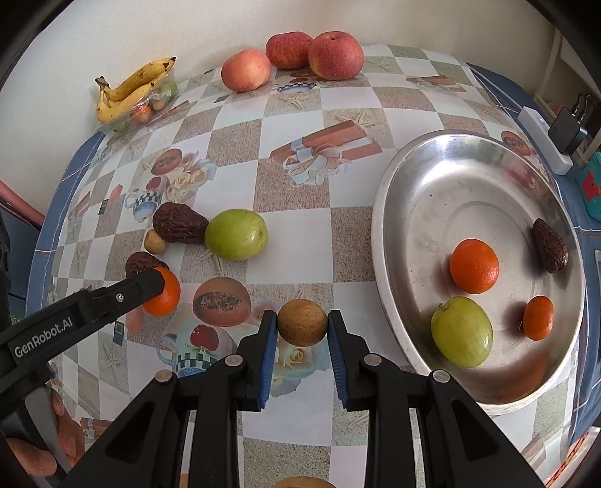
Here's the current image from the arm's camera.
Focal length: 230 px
Prompt: The steel tray located at <432, 180> is less than 12 cm from camera, true? Return a boolean.
Response: false

Prompt: Estimate the camera's range to the round brown fruit located at <302, 322>.
Response: 10.9 cm

Prompt: Can you tell how much farther the camera is from the spot at pixel <405, 124> than from the spot at pixel <258, 425>?
Response: 5.5 cm

Prompt: is the camera less than 5 cm away from the green fruit located at <461, 331>
Return a boolean.
Response: false

Prompt: Q: distance between the green fruit located at <461, 331> and the steel tray located at <432, 180>?
Response: 12.9 cm

